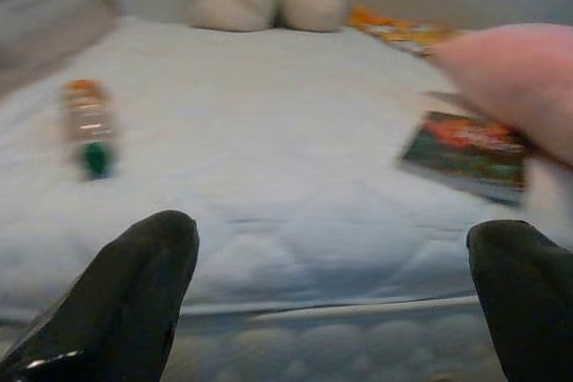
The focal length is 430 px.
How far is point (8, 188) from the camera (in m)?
0.40
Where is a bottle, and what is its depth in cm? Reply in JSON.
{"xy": [90, 117], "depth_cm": 45.9}
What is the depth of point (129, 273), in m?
0.07
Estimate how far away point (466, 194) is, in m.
0.46
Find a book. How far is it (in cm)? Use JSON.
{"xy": [476, 156], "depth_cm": 51.6}
